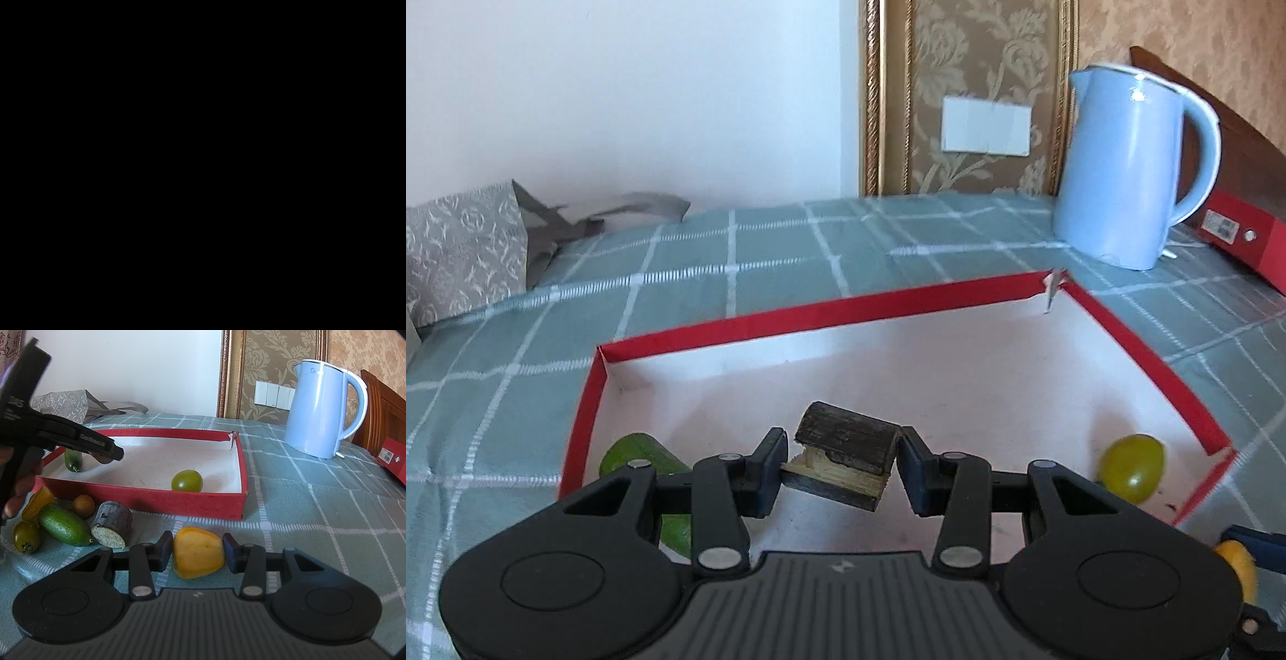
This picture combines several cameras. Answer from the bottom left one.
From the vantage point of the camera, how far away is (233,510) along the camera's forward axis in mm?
182

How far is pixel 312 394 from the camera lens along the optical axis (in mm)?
334

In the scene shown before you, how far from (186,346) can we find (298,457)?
24.36 inches

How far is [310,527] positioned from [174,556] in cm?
16.1

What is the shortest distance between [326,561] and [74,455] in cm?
36.5

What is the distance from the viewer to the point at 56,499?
20.6cm

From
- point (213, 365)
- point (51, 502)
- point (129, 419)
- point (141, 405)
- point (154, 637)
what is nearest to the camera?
point (154, 637)

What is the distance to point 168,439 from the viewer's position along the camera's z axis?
0.340 meters

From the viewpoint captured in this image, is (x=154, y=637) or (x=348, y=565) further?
(x=348, y=565)

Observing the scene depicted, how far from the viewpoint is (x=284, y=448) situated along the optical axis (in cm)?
39.7

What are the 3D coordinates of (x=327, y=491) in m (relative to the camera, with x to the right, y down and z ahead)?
(0.211, 0.002, 0.253)

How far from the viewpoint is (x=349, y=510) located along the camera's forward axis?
0.215 metres

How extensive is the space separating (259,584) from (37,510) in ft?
0.680

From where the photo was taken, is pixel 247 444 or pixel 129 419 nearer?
pixel 247 444

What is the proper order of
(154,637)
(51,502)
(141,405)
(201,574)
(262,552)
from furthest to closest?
(141,405), (51,502), (201,574), (262,552), (154,637)

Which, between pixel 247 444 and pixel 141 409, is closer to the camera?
pixel 247 444

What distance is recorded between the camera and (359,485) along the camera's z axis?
0.911ft

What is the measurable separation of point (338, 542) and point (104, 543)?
24.7 centimetres

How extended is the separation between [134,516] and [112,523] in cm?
4.8

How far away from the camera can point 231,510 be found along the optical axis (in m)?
0.182

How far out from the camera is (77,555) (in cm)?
14.4

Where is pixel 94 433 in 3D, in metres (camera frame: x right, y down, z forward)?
(-0.098, -0.054, 0.155)

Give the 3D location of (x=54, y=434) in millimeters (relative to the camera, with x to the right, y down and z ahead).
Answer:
(-126, -50, 127)
